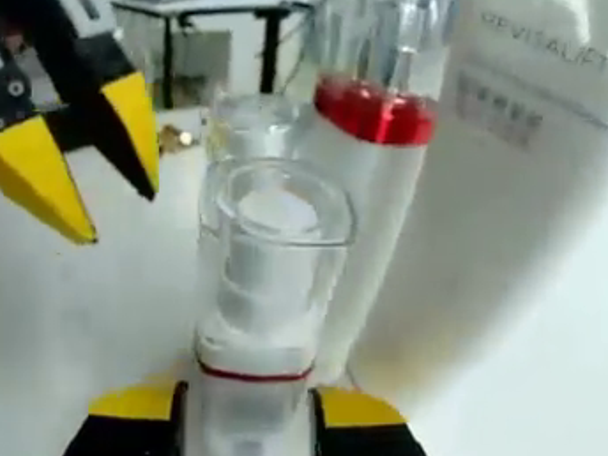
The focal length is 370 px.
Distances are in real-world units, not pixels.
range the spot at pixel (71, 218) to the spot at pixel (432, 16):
0.125 m
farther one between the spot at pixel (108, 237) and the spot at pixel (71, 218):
the spot at pixel (108, 237)
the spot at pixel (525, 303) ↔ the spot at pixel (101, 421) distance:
0.105 m
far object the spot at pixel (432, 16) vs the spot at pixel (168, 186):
the spot at pixel (168, 186)
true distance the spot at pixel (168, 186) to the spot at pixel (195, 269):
0.096 m
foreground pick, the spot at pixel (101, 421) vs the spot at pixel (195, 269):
the spot at pixel (101, 421)
